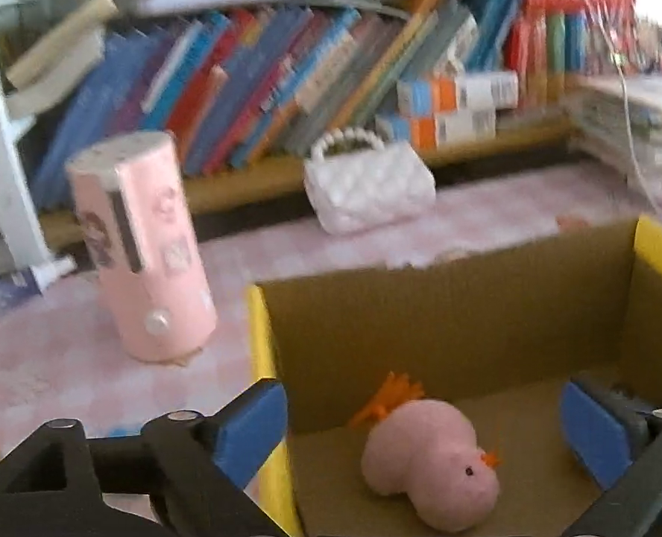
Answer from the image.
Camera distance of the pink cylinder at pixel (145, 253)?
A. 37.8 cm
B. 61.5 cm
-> A. 37.8 cm
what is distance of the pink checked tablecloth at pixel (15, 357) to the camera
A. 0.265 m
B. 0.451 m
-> B. 0.451 m
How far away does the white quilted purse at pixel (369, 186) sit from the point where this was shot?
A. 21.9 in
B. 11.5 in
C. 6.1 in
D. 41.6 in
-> A. 21.9 in
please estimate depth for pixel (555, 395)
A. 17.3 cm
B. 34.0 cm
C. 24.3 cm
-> B. 34.0 cm
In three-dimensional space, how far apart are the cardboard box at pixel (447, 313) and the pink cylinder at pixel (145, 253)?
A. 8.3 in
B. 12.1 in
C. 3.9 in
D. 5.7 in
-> A. 8.3 in
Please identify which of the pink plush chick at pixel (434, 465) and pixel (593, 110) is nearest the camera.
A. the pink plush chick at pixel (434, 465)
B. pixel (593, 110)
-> A. the pink plush chick at pixel (434, 465)
